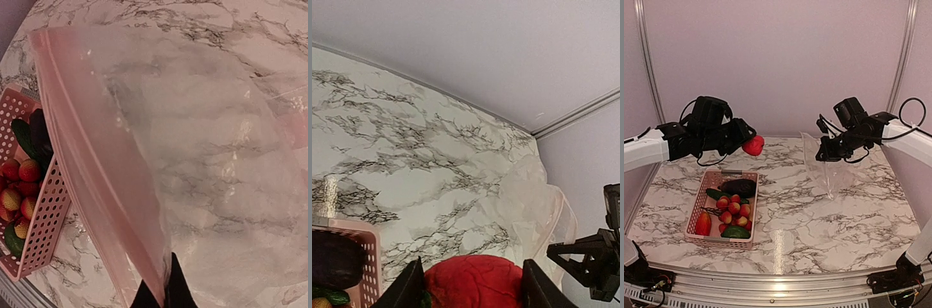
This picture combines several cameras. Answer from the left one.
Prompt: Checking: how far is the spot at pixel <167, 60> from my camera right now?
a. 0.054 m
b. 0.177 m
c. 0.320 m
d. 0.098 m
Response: c

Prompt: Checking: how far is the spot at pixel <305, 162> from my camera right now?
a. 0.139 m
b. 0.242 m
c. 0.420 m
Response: b

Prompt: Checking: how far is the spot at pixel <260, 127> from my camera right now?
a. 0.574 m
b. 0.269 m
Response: b

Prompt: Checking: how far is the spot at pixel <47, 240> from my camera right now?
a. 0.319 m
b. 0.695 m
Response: a

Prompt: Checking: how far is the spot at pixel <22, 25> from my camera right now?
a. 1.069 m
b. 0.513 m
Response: b

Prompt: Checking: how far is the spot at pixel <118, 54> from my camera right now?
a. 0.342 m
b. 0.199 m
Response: a

